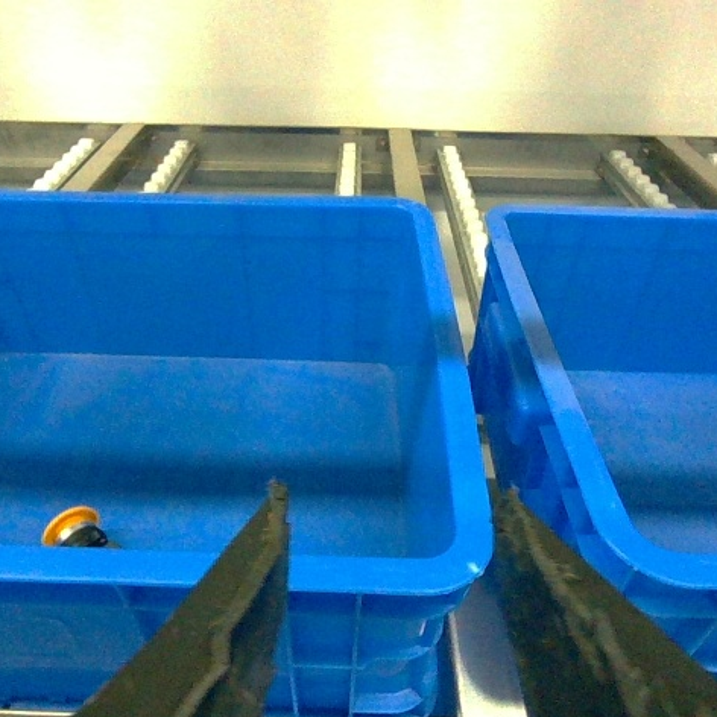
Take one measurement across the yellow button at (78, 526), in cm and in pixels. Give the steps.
Physical size ≈ 3.3 cm
Opposite edges: (46, 526), (99, 526)
Apparent size = 99 - 46 = 53 px
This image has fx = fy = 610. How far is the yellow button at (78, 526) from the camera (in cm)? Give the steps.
Depth = focal length * physical size / apparent size = 610 * 3.3 / 53 = 38.0 cm
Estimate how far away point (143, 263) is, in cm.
49.7
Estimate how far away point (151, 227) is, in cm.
47.5
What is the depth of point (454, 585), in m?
0.222
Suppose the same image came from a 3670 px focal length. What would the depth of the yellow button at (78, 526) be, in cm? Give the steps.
Depth = focal length * physical size / apparent size = 3670 * 3.3 / 53 = 228.5 cm
